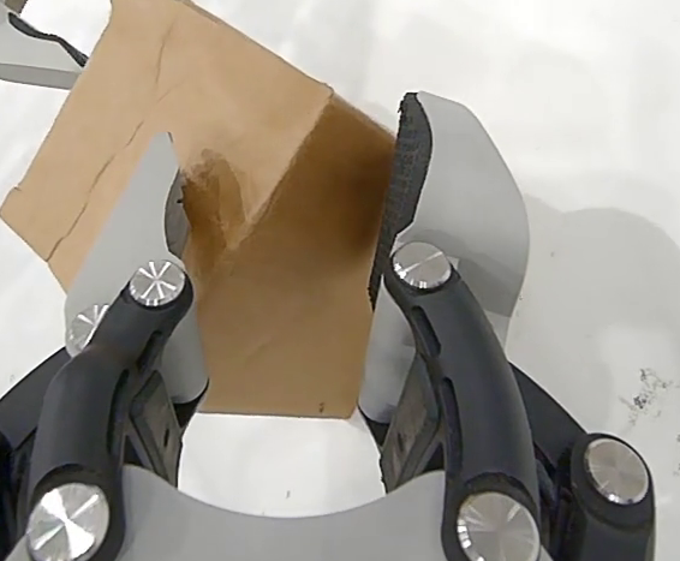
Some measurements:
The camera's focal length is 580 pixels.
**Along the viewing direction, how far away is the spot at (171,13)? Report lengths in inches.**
5.3 in

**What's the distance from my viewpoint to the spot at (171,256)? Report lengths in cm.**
9.5 cm

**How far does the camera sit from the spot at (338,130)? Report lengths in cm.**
11.5 cm

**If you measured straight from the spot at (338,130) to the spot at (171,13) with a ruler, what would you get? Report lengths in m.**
0.059 m

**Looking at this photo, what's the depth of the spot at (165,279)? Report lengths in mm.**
86 mm

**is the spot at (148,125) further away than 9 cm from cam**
Yes

